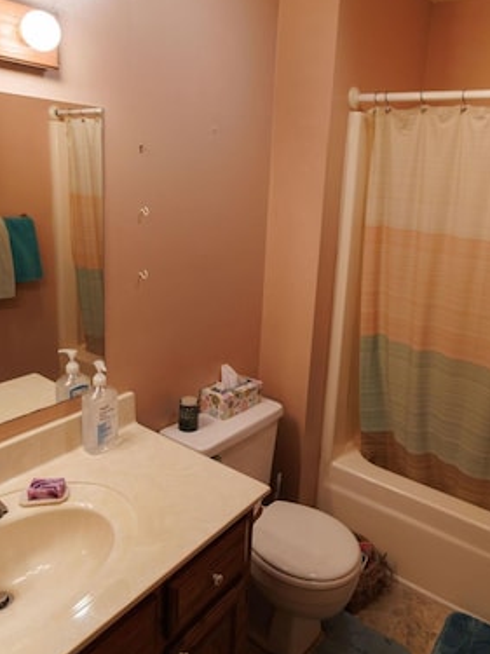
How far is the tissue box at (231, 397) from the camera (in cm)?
187.1
